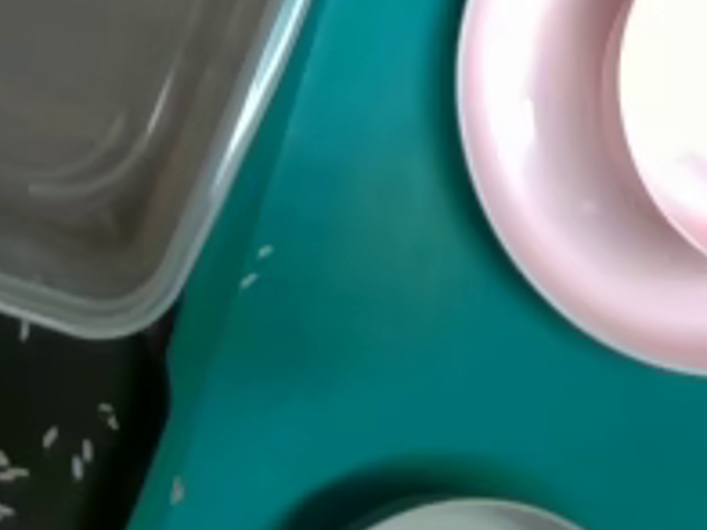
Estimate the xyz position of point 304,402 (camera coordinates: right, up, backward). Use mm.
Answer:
(-15, -42, -381)

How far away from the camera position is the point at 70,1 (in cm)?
35.8

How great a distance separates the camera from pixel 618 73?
0.354 m

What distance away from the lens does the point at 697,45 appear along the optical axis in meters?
0.379

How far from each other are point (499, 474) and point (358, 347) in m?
0.063

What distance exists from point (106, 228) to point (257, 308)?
0.175ft

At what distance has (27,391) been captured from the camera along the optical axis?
0.368 meters

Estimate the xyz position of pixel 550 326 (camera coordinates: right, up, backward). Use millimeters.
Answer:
(65, -19, -390)

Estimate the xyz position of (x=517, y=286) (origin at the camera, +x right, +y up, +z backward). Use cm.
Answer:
(5.4, -0.6, -38.7)

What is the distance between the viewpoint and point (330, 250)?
14.84 inches

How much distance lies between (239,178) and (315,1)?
0.061m

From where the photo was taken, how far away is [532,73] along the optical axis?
14.59 inches

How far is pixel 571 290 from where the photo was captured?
37.5cm

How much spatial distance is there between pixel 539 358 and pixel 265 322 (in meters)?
0.091

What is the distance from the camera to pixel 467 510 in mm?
383

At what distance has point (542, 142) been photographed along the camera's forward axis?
1.225ft

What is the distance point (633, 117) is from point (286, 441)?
0.501 feet

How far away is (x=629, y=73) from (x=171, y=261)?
18.0 cm
